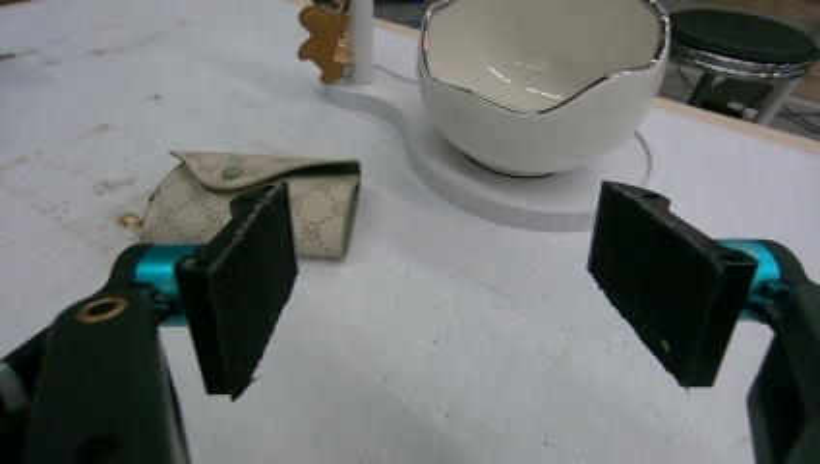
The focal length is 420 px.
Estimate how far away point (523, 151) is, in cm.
22.2
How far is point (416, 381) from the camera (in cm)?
17.3
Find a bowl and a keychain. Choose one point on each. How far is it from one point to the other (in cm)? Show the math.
Bowl: at (542, 70), depth: about 28.4 cm
Keychain: at (325, 49), depth: about 31.1 cm
Difference across the image: about 15.4 cm
Depth difference = 31.1 - 28.4 = 2.7 cm
Straight-line distance = sqrt(difference across the image^2 + depth difference^2) = sqrt(15.4^2 + 2.7^2) = 15.6 cm
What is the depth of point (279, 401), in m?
0.163
